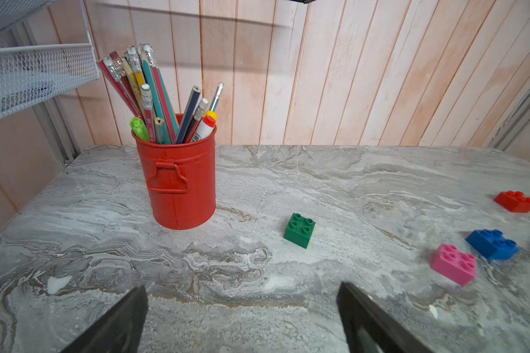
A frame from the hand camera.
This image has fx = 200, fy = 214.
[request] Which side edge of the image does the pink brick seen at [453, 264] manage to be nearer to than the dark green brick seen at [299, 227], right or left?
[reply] Right
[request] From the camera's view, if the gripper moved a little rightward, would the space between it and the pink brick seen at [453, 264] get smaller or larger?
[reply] Smaller
